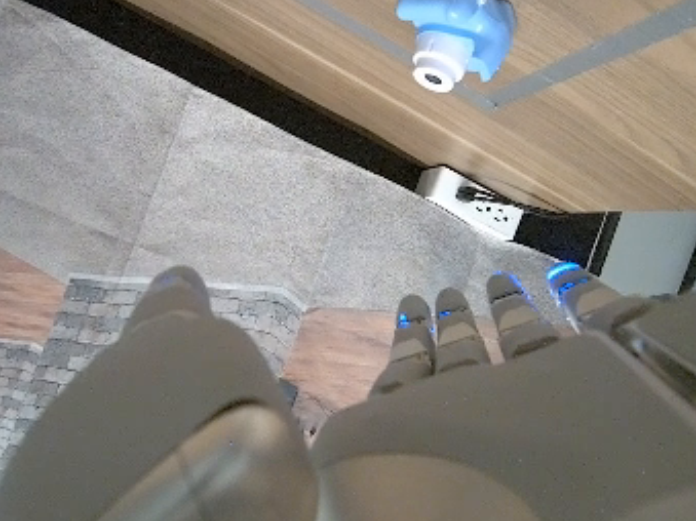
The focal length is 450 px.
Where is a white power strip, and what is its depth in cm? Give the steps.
Pixel: (493, 218)
Opposite edges: (422, 178), (516, 225)
Apparent size = sqrt((516 - 422)^2 + (225 - 178)^2) = 105 px
Real size: about 14.6 cm
Distance from the camera = focal length * real size / apparent size = 450 * 14.6 / 105 = 62.6 cm
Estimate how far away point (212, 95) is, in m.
0.550
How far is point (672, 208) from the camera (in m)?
0.440
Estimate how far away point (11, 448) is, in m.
0.539
